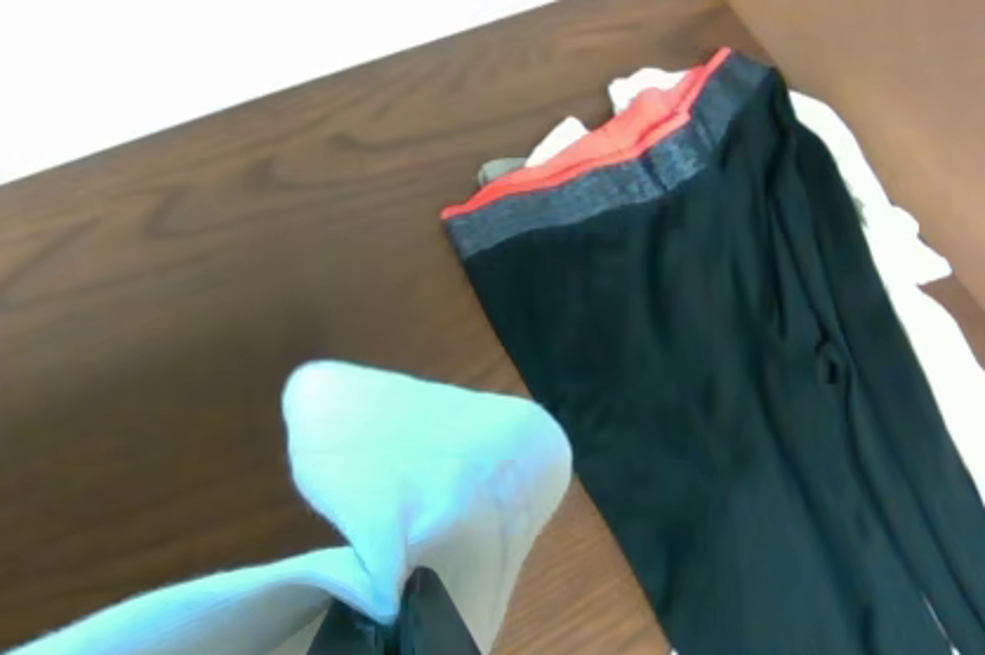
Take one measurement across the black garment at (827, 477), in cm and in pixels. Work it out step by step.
Physical span ≈ 23.2 cm
Edges: (641, 583), (939, 415)
Span in pixels = √((939 − 641)² + (583 − 415)²) = 342 px
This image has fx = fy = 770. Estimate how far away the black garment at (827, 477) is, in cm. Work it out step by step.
Depth = focal length × physical span ÷ span in pixels = 770 × 23.2 ÷ 342 = 52.2 cm
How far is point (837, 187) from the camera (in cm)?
57.5
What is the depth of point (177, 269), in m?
0.590
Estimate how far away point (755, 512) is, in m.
0.481
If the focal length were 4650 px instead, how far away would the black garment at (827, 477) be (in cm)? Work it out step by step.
Depth = focal length × physical span ÷ span in pixels = 4650 × 23.2 ÷ 342 = 315.4 cm
